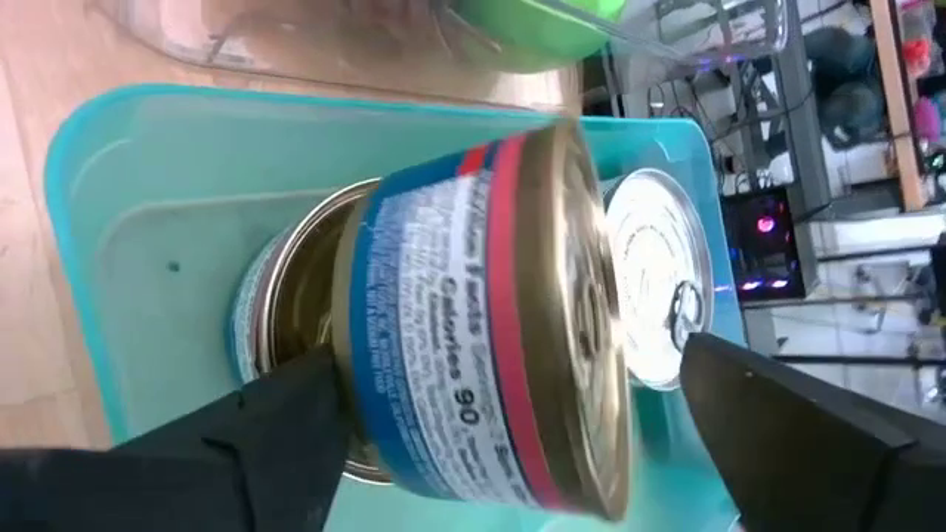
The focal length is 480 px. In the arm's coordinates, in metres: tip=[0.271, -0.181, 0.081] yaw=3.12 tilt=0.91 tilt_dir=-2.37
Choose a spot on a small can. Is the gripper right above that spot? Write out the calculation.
Small can: at (475, 290)
Going straight down, the gripper lands at: (521, 351)
Error right in the picture ≈ -0.028 m
Error up in the picture ≈ 0.008 m
Picture right, in the arm's axes = (cos(yaw), sin(yaw)) = (cos(3.12), sin(3.12)) = (-1.000, 0.022)
Picture up, in the arm's axes = (-sin(yaw), cos(yaw)) = (-0.022, -1.000)
Move = error right × picture right + error up × picture up = -0.028 × (-1.000, 0.022) + 0.008 × (-0.022, -1.000) = (0.028, -0.009) m
Target = tip + move = (0.271, -0.181) + (0.028, -0.009) = (0.299, -0.190) m
Length of the move = √(0.028² + (-0.009)²) = 0.029 m
Lined up (within 0.02 m)? 0.029 ≥ 0.02, so no
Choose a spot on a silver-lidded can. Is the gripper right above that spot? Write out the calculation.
Silver-lidded can: at (281, 316)
Going straight down, the gripper lands at: (521, 351)
Error right in the picture ≈ -0.041 m
Error up in the picture ≈ 0.007 m
Picture right, in the arm's axes = (cos(yaw), sin(yaw)) = (cos(3.12), sin(3.12)) = (-1.000, 0.022)
Picture up, in the arm's axes = (-sin(yaw), cos(yaw)) = (-0.022, -1.000)
Move = error right × picture right + error up × picture up = -0.041 × (-1.000, 0.022) + 0.007 × (-0.022, -1.000) = (0.041, -0.008) m
Target = tip + move = (0.271, -0.181) + (0.041, -0.008) = (0.312, -0.189) m
Length of the move = √(0.041² + (-0.008)²) = 0.042 m
Lined up (within 0.02 m)? 0.042 ≥ 0.02, so no
